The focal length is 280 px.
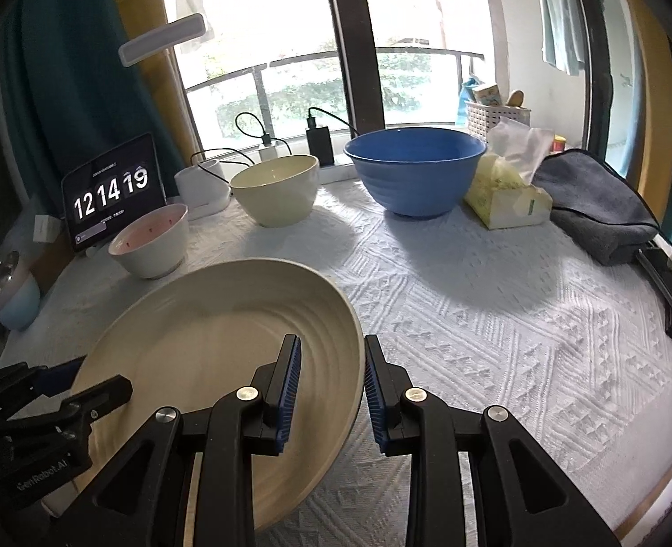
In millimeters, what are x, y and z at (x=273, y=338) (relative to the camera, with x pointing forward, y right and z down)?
(157, -37, 39)

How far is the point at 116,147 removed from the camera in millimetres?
369

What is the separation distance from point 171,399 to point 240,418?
4.05 inches

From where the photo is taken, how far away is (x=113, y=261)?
1.114ft

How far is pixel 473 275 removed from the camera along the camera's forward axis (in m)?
0.219

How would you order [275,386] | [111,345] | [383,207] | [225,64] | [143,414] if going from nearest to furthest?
[275,386]
[143,414]
[111,345]
[383,207]
[225,64]

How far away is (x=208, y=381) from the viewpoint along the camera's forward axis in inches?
5.55

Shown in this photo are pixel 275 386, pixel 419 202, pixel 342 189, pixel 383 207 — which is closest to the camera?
pixel 275 386

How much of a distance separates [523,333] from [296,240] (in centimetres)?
24.6

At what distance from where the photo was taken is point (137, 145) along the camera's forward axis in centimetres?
38.5

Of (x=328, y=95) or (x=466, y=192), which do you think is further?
(x=328, y=95)

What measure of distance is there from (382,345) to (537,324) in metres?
0.123

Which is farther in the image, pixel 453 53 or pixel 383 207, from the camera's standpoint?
pixel 453 53

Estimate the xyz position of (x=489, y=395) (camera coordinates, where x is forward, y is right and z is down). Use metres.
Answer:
(0.138, 0.095, 0.075)

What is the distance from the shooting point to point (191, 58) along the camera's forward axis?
1.272 meters

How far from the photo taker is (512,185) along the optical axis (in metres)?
0.234

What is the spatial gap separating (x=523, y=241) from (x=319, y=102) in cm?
188.6

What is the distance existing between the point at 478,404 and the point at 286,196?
27.4 cm

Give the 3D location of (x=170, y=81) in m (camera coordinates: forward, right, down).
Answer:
(0.333, -0.294, -0.342)

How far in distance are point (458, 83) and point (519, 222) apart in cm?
212.5

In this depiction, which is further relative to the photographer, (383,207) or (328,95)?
(328,95)

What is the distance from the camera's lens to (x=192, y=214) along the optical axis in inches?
15.91

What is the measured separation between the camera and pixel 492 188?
9.70 inches
